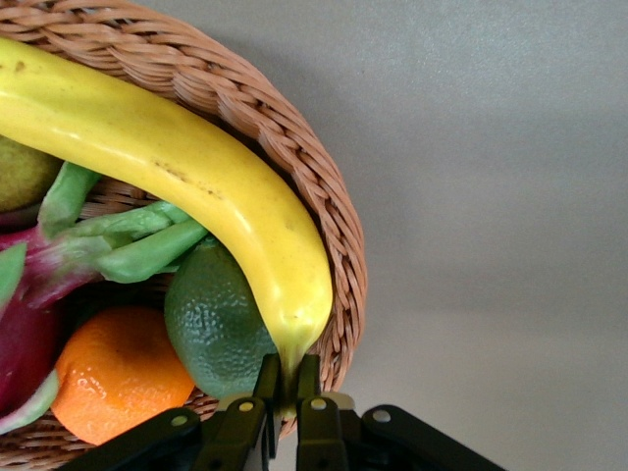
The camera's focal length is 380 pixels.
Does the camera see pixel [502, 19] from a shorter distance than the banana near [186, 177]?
no
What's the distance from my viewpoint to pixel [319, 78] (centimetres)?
20.5 centimetres
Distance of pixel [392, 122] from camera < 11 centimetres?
no
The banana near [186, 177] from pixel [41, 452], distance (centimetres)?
19.4 centimetres
